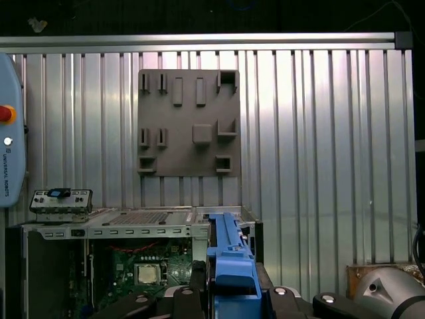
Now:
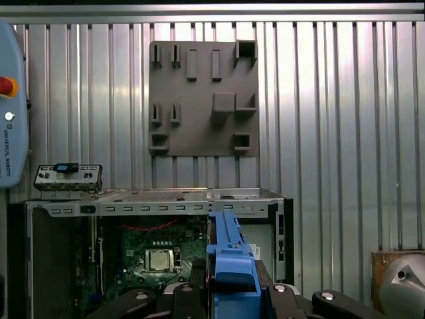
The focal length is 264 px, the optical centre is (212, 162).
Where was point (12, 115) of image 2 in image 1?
[10, 140]
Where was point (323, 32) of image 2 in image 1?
[301, 60]
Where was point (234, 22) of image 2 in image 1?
[217, 51]
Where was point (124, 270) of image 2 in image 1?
[114, 284]
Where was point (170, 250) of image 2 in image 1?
[157, 265]
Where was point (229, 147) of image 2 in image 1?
[212, 168]
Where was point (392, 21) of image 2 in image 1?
[365, 49]
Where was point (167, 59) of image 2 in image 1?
[154, 86]
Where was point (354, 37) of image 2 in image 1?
[330, 64]
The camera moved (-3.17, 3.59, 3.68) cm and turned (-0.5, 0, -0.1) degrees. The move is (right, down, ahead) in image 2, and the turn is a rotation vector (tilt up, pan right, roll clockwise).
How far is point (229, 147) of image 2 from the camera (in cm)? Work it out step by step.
In image 1: (212, 168)
Lens distortion: small
With the camera's turn undone = (212, 168) rotated by (0.5, 0, 0.1) degrees = (212, 166)
Disparity in y = 166 - 147 = 19 px
Pixels from centre = 166 - 162 = 4 px
Depth = (focal length × move down - pixels from centre × move ahead) / disparity = (264 × 3.59 - 4 × 3.68) / 19 = (947.76 - 14.72) / 19 = 933.04 / 19 = 49.1 cm
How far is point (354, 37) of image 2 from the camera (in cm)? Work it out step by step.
In image 1: (330, 64)
Lens distortion: small
With the camera's turn undone = (330, 64) rotated by (0.5, 0, 0.1) degrees = (331, 62)
Disparity in y = 62 - 37 = 25 px
Pixels from centre = 62 - 162 = -100 px
Depth = (focal length × move down - pixels from centre × move ahead) / disparity = (264 × 3.59 - (-100) × 3.68) / 25 = (947.76 - (-368)) / 25 = 1315.76 / 25 = 52.6 cm
